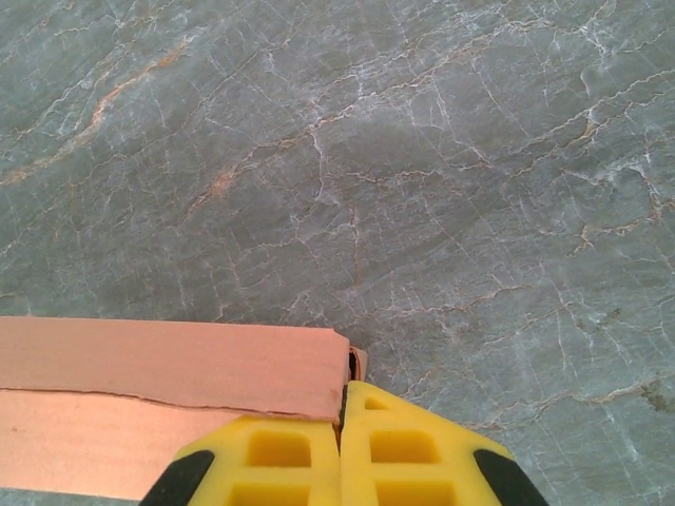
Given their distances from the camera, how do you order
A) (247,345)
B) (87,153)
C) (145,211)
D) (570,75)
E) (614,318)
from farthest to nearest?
(87,153) > (145,211) > (570,75) > (614,318) > (247,345)

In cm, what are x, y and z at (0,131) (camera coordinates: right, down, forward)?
(-25.0, -8.7, 29.9)

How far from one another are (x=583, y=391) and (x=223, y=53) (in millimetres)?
271

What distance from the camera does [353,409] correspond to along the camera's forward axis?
0.253 feet

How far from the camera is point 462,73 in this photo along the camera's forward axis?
0.707 ft

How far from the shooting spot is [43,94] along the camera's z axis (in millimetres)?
294

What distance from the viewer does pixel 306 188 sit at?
0.228 meters

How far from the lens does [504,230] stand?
19.7cm

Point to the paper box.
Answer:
(158, 364)

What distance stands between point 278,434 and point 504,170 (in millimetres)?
175

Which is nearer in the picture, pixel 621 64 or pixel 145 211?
pixel 621 64

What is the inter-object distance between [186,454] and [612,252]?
0.628ft

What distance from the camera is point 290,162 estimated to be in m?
0.233

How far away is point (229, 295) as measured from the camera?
230mm

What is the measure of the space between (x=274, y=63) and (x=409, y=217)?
0.416ft

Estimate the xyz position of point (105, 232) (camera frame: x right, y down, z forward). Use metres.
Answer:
(-0.149, -0.011, 0.259)

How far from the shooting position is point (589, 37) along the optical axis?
0.202 meters

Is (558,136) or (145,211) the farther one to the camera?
(145,211)
